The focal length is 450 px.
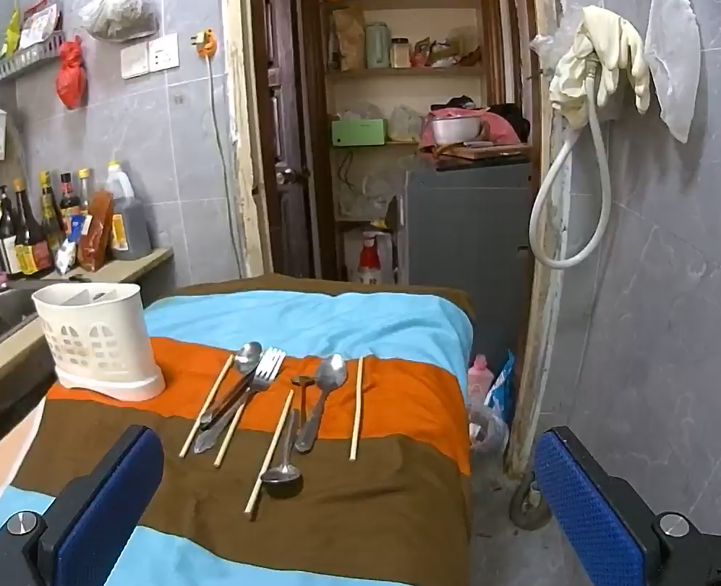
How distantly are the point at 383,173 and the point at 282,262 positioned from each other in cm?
114.9

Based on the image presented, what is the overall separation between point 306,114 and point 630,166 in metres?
1.429

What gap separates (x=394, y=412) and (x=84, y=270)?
2.986ft

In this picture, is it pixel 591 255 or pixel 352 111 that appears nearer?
pixel 591 255

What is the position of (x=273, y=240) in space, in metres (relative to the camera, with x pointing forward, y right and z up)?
(1.149, -0.227, 0.138)

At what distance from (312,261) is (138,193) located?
90.1 centimetres

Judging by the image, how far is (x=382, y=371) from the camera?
0.529m

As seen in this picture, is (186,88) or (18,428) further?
(186,88)

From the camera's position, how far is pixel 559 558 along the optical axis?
0.957 m

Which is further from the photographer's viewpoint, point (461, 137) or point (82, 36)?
point (461, 137)

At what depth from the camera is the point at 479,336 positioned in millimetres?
1472

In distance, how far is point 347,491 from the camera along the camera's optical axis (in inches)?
13.55

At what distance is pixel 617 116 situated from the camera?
2.392 ft

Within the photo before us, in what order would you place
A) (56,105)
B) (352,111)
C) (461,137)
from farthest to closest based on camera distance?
(352,111), (461,137), (56,105)

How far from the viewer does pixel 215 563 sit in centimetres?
27.2

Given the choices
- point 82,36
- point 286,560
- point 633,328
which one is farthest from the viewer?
point 82,36

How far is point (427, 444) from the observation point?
0.412 metres

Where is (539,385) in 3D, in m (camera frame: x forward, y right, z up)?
(1.107, 0.481, -0.244)

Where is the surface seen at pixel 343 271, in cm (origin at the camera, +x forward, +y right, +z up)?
(242.5, -9.4, 11.6)

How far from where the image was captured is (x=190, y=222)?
3.483ft

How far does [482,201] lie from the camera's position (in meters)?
1.311

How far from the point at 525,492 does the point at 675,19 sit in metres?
1.209

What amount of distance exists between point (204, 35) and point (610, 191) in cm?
94.5
